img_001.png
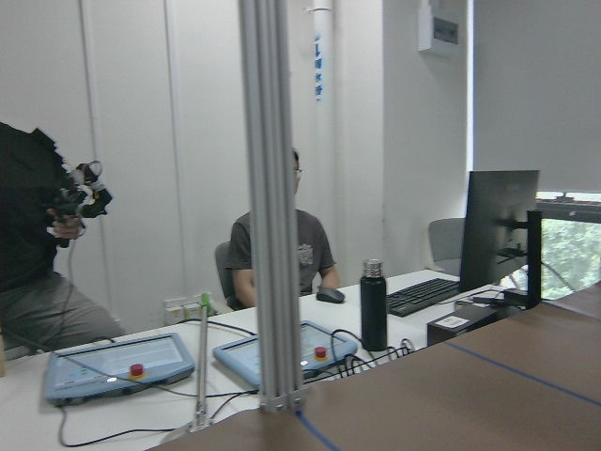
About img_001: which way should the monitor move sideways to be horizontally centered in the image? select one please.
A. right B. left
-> B.
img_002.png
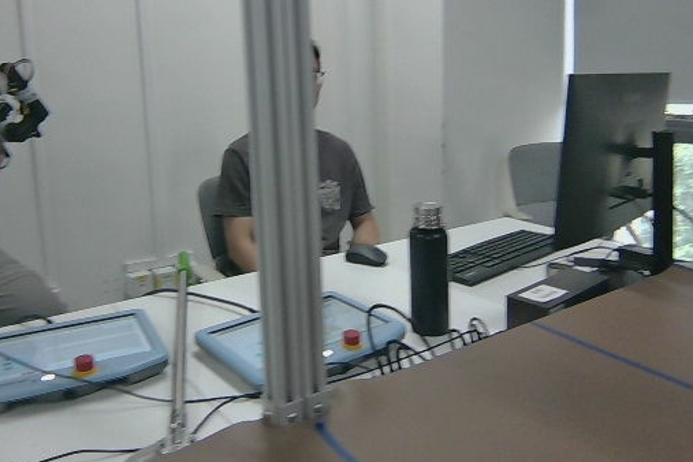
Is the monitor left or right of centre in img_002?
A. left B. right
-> B.
